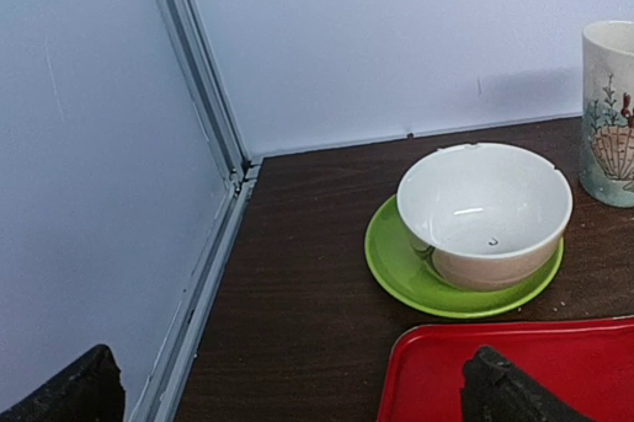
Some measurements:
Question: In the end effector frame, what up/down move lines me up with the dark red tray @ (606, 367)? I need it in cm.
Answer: That's 9.8 cm down, gripper frame.

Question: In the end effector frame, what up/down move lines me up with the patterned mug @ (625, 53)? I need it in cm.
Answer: That's 6.7 cm up, gripper frame.

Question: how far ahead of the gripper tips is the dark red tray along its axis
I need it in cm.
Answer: 4.8 cm along the approach axis.

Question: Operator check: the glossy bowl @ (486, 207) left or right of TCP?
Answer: Right for the glossy bowl.

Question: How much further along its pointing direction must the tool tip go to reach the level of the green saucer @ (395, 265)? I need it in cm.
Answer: The green saucer is 17.0 cm ahead.

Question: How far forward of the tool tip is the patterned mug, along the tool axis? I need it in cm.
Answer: Roughly 16.0 cm ahead of the tips.

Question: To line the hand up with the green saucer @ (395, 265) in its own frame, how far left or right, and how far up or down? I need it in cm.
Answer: The gripper should go 7.6 cm right and 10.2 cm down.

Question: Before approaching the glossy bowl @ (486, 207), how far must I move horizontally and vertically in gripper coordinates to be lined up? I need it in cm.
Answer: The alignment correction needed for the glossy bowl @ (486, 207) in gripper coordinates is 14.7 cm right and 6.2 cm down.

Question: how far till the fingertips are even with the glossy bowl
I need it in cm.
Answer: 18.4 cm.

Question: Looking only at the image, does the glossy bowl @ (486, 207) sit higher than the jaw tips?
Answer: Yes.

